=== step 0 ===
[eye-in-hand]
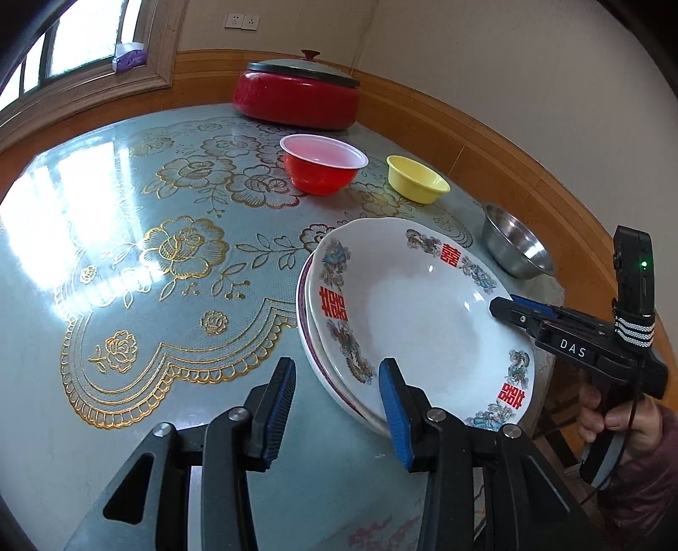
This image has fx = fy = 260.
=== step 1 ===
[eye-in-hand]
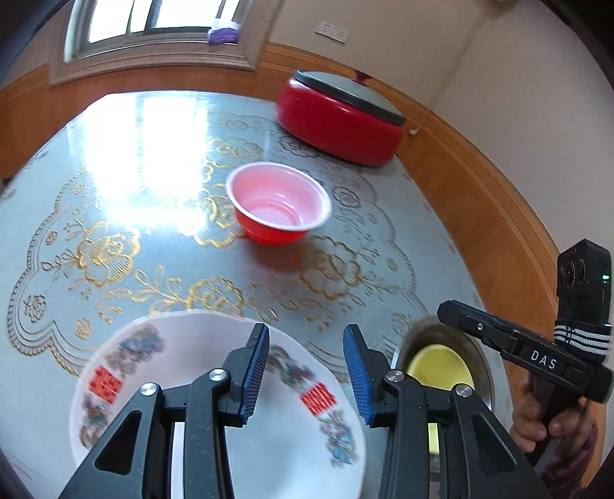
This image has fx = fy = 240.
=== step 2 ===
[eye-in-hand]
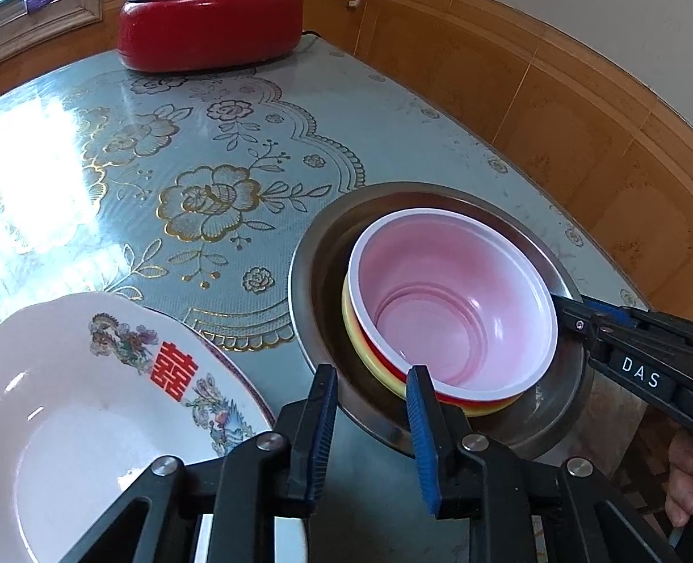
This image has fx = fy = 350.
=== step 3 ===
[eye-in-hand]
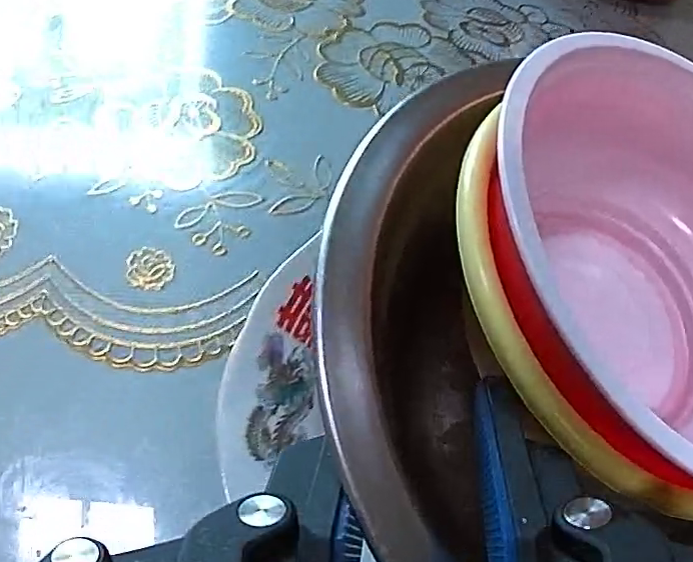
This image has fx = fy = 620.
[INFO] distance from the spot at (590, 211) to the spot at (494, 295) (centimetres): 7.0
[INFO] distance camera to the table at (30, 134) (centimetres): 27.4
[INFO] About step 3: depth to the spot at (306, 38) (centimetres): 37.0
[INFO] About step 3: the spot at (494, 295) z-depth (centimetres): 10.8
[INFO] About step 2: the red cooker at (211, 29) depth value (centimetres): 36.6
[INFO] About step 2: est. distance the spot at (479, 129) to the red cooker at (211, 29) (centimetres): 103.5
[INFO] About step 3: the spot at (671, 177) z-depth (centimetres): 15.6
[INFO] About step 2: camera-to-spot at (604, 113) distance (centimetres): 71.2
